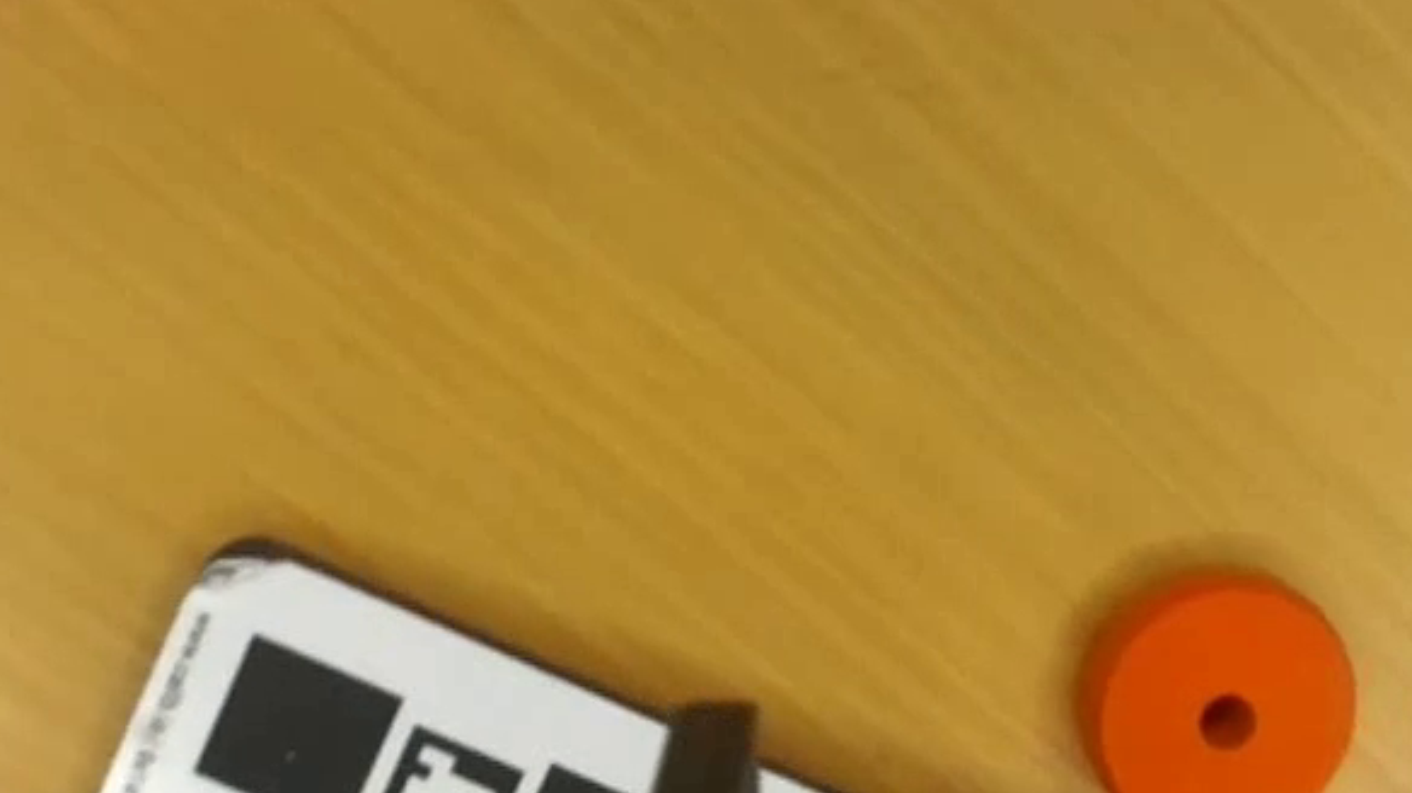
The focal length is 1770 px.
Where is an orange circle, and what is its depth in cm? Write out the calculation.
Pixel: (1222, 779)
Opposite edges: (1072, 704), (1357, 704)
Size in pixels = 1357 - 1072 = 285 px
Physical size ≈ 3.8 cm
Distance = focal length · physical size / size in pixels = 1770 · 3.8 / 285 = 23.6 cm
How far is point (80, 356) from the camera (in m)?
0.21
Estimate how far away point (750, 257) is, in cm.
22.2
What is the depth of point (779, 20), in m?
0.22
